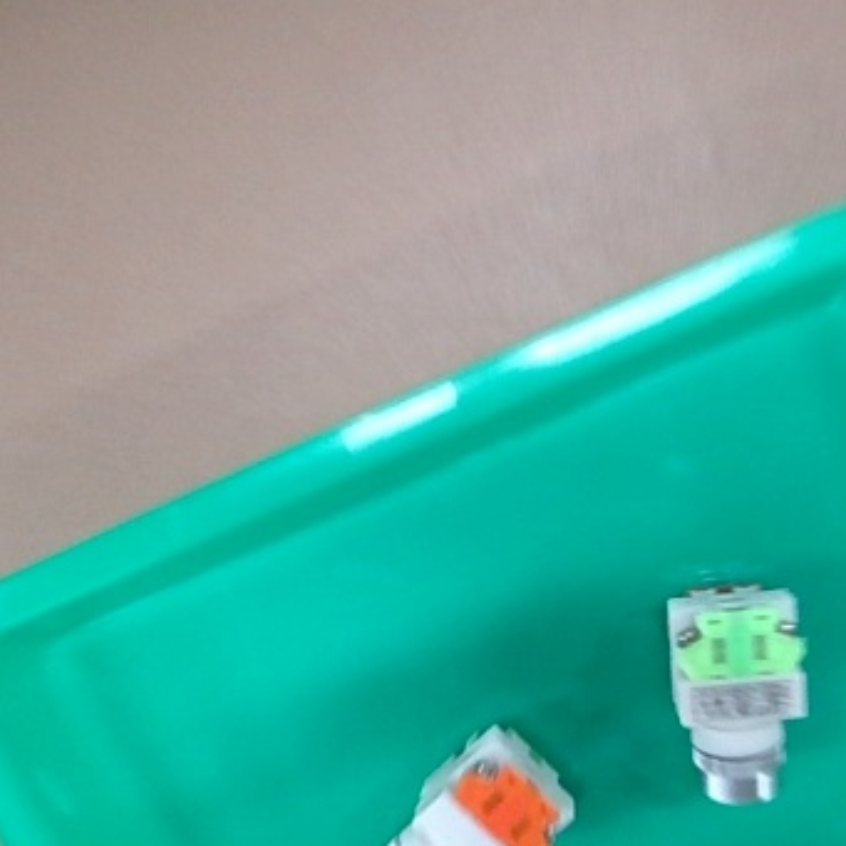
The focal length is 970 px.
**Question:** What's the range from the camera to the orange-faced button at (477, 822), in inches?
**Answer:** 11.3 in

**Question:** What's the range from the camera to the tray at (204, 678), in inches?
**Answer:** 12.2 in

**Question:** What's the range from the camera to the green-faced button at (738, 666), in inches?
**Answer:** 10.9 in

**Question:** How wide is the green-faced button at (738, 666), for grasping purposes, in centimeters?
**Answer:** 3.9 cm

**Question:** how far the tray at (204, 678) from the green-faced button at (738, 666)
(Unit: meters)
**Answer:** 0.170 m

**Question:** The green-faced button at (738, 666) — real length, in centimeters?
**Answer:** 6.5 cm

